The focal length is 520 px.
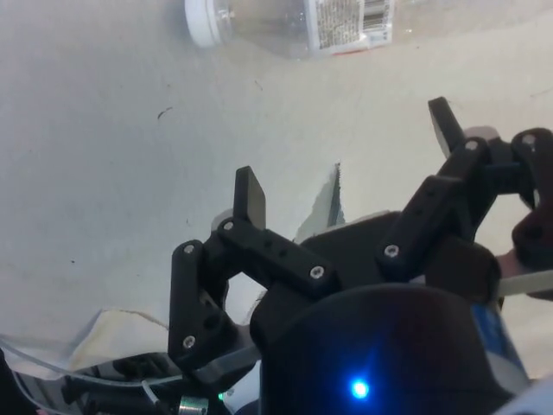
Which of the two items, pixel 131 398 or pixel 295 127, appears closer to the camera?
pixel 295 127

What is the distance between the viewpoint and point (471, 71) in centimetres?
40.9

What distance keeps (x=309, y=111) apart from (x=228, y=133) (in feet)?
0.229

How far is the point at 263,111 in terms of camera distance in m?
0.423

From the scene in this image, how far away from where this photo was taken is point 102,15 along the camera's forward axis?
14.17 inches

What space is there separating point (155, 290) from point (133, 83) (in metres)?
0.263

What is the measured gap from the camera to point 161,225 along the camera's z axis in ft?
1.681

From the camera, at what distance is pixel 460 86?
417 mm

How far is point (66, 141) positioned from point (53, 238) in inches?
4.94

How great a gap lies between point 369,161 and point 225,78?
0.150 m

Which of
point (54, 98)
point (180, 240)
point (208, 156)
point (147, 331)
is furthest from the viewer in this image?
point (147, 331)

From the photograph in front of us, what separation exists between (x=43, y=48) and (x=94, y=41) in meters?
0.037

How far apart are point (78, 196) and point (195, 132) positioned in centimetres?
13.2

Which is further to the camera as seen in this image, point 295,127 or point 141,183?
point 141,183

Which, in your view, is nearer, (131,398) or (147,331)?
(147,331)

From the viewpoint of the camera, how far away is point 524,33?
0.388 meters

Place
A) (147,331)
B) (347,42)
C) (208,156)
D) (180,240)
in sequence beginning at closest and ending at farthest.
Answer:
(347,42)
(208,156)
(180,240)
(147,331)

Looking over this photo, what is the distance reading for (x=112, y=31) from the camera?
368mm

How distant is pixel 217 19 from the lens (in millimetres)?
321

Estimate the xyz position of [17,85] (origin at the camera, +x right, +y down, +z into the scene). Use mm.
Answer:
(-194, -98, 394)

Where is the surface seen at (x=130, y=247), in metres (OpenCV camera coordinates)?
(-0.149, 0.031, 0.534)

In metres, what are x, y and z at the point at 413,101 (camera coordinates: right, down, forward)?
(0.109, -0.093, 0.426)

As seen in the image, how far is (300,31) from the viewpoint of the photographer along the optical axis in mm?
376
